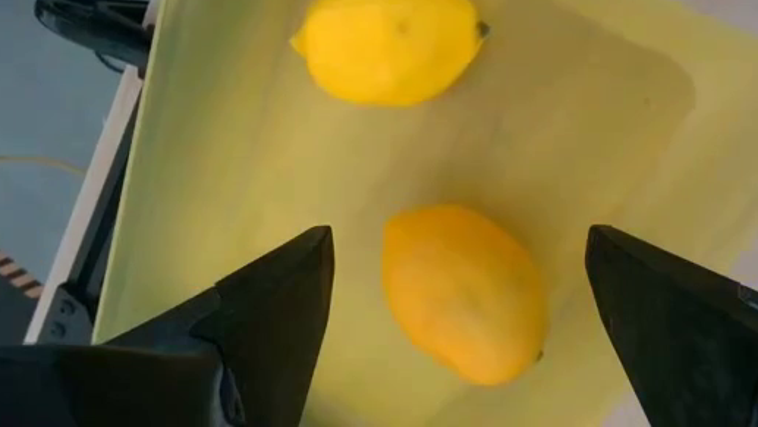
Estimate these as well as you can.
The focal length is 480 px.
Does the yellow lemon at pixel (462, 278) surpass 2 inches in width?
yep

Report the depth value at the yellow lemon at pixel (462, 278). Give it in inches.
6.7

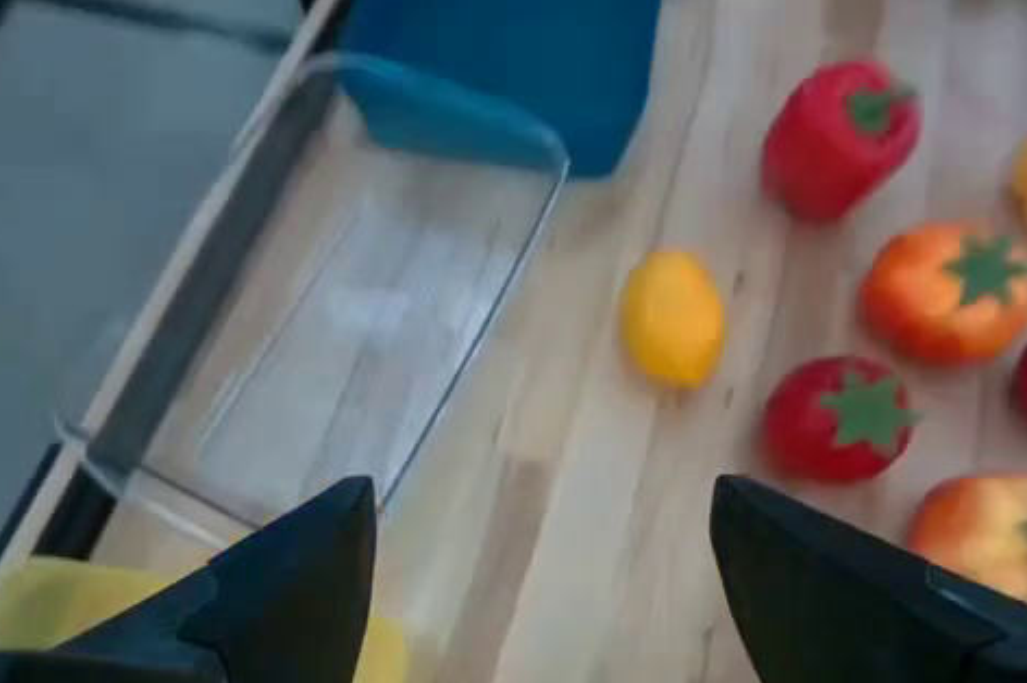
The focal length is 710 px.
Report the depth value at the yellow lemon. Give it in inches.
14.7

